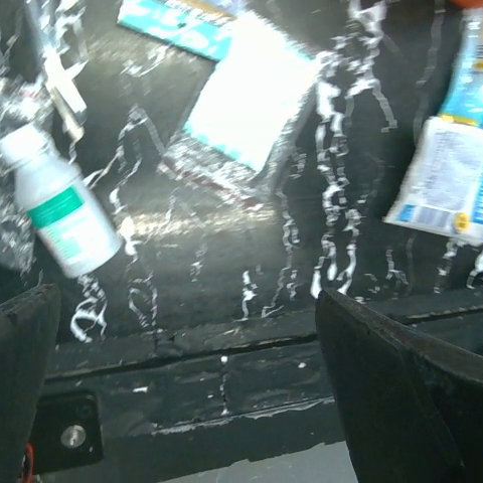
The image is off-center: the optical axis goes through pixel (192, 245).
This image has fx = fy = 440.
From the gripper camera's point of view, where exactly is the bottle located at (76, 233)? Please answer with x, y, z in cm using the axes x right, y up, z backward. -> (-7.4, 0.8, -28.0)
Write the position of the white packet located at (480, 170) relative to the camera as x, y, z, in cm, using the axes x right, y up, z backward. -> (23.7, 6.2, -35.4)
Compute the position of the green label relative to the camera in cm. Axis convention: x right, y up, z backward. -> (-7.9, 2.8, -27.3)
